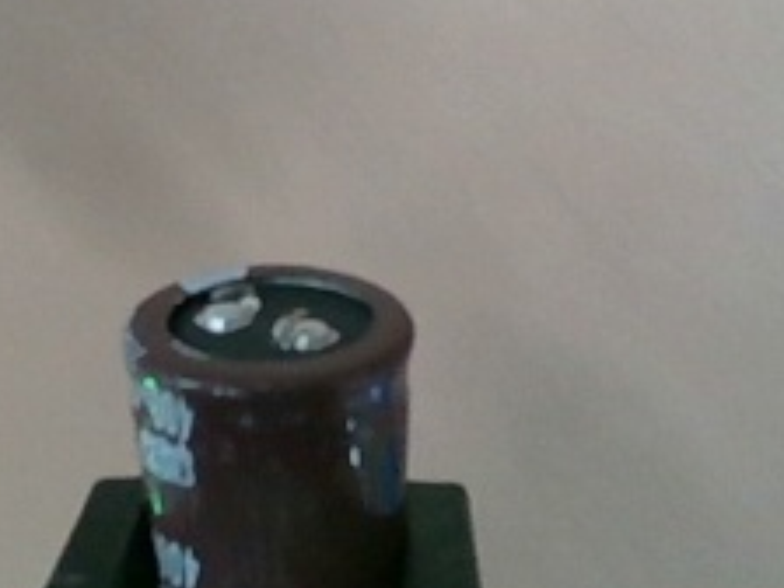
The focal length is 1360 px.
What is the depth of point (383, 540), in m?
0.138
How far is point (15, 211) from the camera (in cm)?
26.1
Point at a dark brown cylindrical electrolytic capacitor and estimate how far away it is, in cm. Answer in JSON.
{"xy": [267, 369], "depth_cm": 12.8}
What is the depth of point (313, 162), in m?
0.250
